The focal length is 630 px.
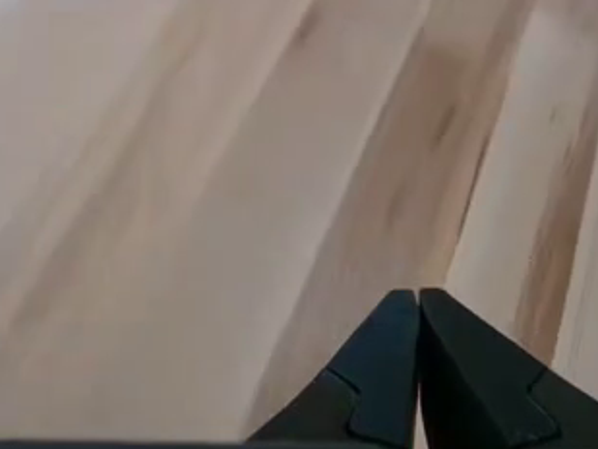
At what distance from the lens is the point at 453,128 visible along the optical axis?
0.790ft

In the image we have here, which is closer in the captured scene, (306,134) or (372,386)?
(372,386)

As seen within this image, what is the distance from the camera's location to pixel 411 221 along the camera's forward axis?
0.22 meters

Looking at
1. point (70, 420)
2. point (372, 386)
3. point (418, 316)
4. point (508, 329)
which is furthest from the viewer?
point (508, 329)

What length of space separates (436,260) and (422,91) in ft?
0.24

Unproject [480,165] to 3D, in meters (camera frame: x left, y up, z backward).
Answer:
(-0.070, 0.023, -0.236)

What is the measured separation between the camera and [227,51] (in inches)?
9.33

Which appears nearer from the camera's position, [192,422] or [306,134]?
[192,422]

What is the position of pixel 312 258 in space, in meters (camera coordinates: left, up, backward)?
(-0.005, -0.011, -0.208)

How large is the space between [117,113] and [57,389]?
91 mm

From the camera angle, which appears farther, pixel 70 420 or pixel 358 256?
pixel 358 256

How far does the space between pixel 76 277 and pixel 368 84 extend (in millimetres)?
126

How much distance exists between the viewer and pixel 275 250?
0.680 feet

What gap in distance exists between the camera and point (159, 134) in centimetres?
21.8

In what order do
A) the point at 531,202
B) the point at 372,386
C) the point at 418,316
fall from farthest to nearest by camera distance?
the point at 531,202 → the point at 418,316 → the point at 372,386

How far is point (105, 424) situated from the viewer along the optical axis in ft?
0.58

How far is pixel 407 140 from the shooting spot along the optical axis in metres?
0.23

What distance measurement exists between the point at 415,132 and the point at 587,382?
0.11 m

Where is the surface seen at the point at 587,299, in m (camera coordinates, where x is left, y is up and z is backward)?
(-0.105, -0.027, -0.220)

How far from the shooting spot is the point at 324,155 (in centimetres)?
22.6

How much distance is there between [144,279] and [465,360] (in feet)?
0.45

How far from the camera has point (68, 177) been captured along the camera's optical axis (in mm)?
206
